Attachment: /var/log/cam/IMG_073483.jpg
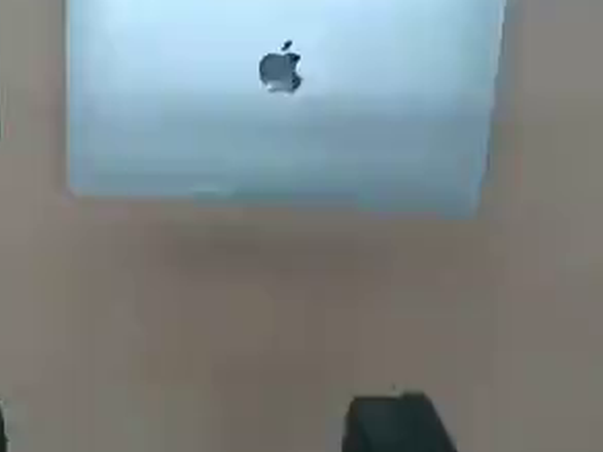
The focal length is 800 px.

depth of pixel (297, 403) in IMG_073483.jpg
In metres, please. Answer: About 0.654 m.
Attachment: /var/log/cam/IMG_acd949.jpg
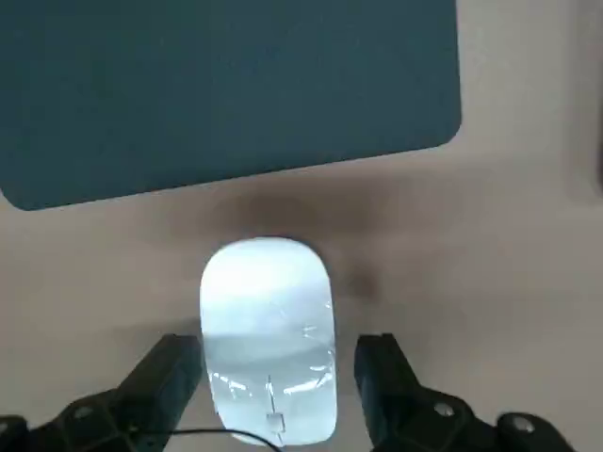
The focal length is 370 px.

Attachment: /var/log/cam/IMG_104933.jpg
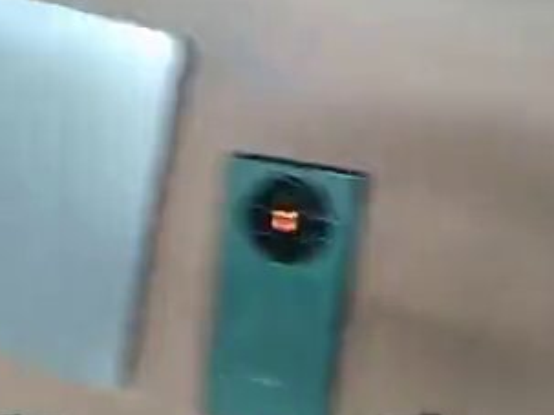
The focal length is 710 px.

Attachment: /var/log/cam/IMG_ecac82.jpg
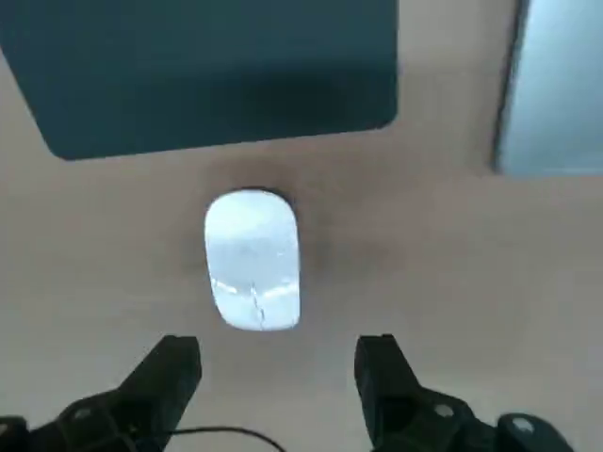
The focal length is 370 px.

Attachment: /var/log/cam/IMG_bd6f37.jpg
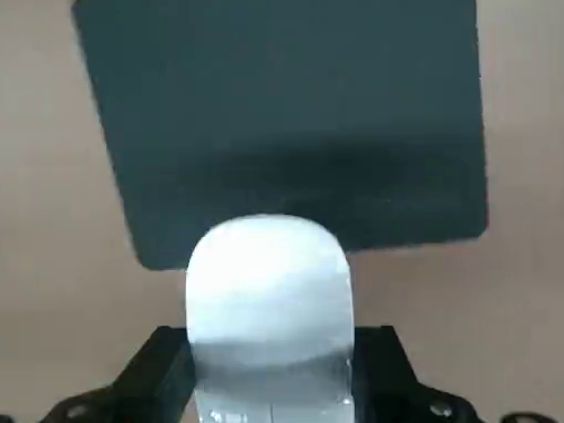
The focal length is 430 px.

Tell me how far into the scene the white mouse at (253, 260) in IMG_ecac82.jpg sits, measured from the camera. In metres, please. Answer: About 0.221 m.
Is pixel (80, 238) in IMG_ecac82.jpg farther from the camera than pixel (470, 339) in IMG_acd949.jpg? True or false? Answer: True.
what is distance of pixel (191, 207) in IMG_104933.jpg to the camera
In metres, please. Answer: About 0.384 m.
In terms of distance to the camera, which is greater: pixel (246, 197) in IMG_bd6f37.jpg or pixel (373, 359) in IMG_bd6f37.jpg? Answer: Pixel (246, 197) in IMG_bd6f37.jpg.
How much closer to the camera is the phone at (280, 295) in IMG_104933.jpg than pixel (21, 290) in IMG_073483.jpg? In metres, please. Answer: 0.233 m.
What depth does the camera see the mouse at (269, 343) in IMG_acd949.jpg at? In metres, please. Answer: About 0.150 m.
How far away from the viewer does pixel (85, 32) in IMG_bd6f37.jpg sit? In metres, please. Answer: About 0.232 m.
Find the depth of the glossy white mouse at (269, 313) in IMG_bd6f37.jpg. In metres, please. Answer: About 0.131 m.
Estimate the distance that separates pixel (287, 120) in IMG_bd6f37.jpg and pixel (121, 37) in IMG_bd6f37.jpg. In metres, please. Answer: About 0.099 m.
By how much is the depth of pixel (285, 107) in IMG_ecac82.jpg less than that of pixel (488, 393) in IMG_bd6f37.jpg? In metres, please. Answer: 0.054 m.
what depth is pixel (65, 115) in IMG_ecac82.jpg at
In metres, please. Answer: About 0.204 m.
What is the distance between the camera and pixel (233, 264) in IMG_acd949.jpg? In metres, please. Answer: About 0.146 m.
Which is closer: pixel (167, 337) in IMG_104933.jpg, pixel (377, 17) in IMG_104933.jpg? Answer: Pixel (377, 17) in IMG_104933.jpg.
